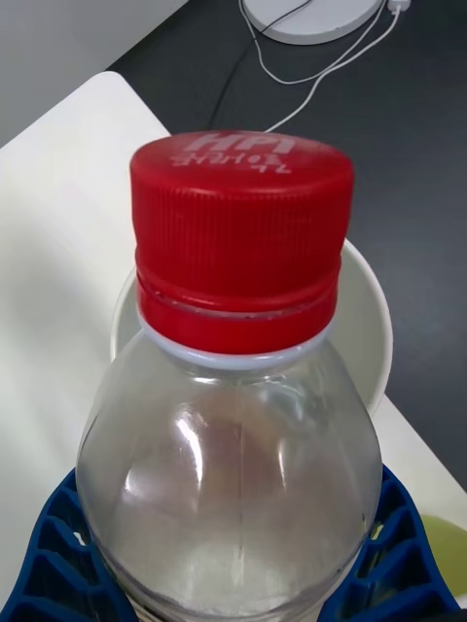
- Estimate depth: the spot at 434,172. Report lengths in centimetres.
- 126.5 cm
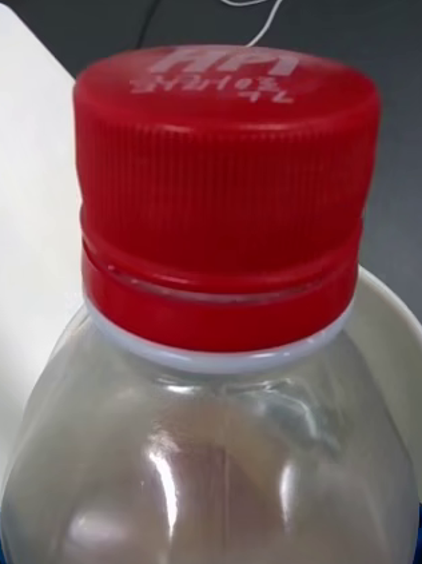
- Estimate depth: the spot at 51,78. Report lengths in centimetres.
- 59.9 cm
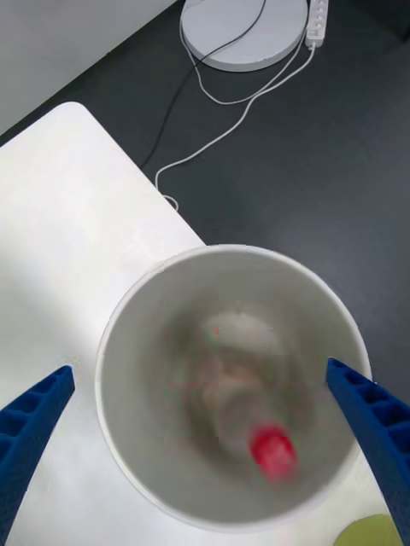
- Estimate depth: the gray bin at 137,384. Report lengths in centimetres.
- 32.5 cm
